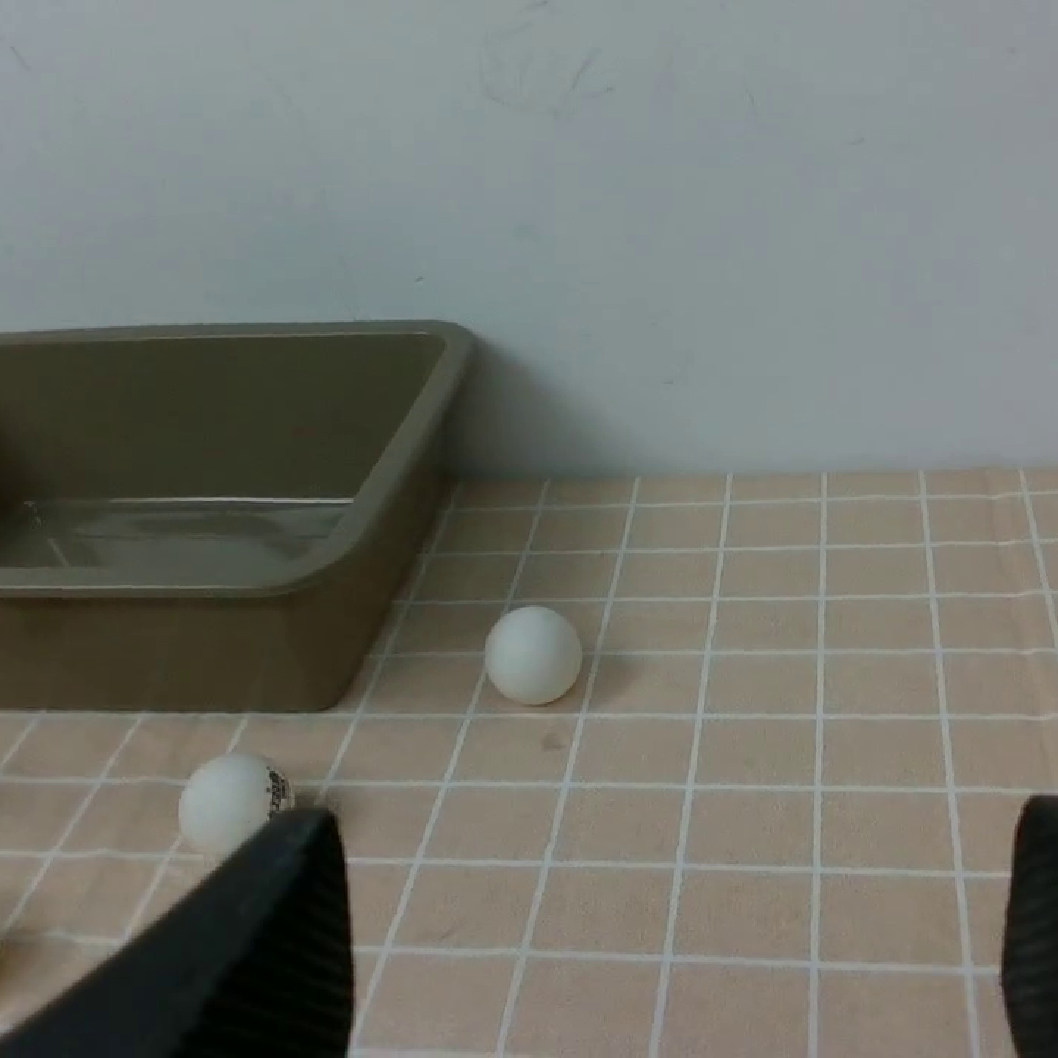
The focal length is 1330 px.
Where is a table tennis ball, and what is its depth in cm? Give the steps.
Position in the image: (534, 648)
Edge pixels: (533, 607), (533, 704)
Size in the image = 704 - 607 = 97 px
Real size ≈ 3.9 cm
Distance = focal length × real size / size in the image = 1330 × 3.9 / 97 = 53.5 cm
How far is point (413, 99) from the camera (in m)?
0.60
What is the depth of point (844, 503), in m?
0.65
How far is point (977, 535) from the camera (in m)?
0.61
